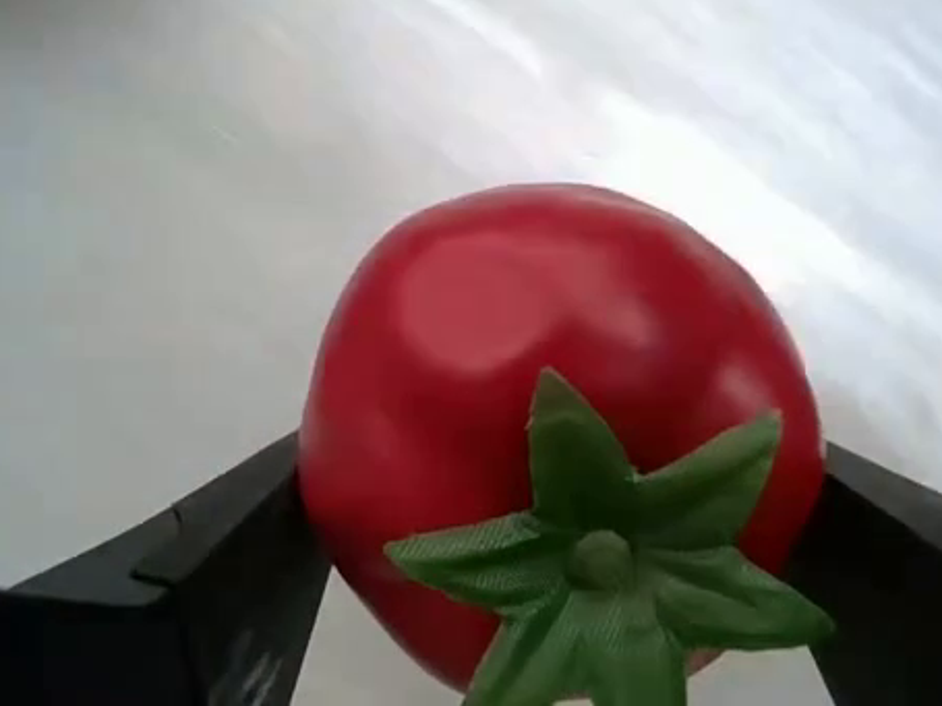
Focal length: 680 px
(1) What's the straight-line gap from fingertip to the round red toy tomato?
Solution: Around 4.3 centimetres
